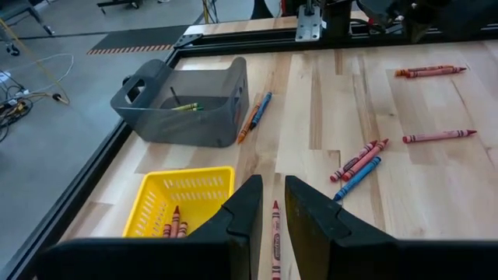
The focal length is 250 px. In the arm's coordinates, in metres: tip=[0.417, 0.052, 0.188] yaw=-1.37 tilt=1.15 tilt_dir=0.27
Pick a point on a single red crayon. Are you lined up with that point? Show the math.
Single red crayon: pixel (274, 238)
Spot straight below the gripper: below the picture
Offset right in the picture ≈ -0.015 m
Offset up in the picture ≈ 0.061 m
Picture right, in the arm's axes = (cos(yaw), sin(yaw)) = (cos(-1.37), sin(-1.37)) = (0.199, -0.980)
Picture up, in the arm's axes = (-sin(yaw), cos(yaw)) = (0.980, 0.199)
Move = offset right * picture right + offset up * picture up = -0.015 * (0.199, -0.980) + 0.061 * (0.980, 0.199) = (0.057, 0.027) m
New position = tip + move = (0.417, 0.052) + (0.057, 0.027) = (0.474, 0.079) m
Length of the move = sqrt(0.057^2 + 0.027^2) = 0.063 m
Lined up (within 0.02 m)? 0.063 >= 0.02, so no
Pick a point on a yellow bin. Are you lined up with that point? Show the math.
Yellow bin: pixel (180, 200)
Spot straight below the gripper: below the picture
Offset right in the picture ≈ -0.132 m
Offset up in the picture ≈ 0.117 m
Picture right, in the arm's axes = (cos(yaw), sin(yaw)) = (cos(-1.37), sin(-1.37)) = (0.199, -0.980)
Picture up, in the arm's axes = (-sin(yaw), cos(yaw)) = (0.980, 0.199)
Move = offset right * picture right + offset up * picture up = -0.132 * (0.199, -0.980) + 0.117 * (0.980, 0.199) = (0.088, 0.153) m
New position = tip + move = (0.417, 0.052) + (0.088, 0.153) = (0.505, 0.205) m
Length of the move = sqrt(0.088^2 + 0.153^2) = 0.177 m
Lined up (within 0.02 m)? 0.177 >= 0.02, so no
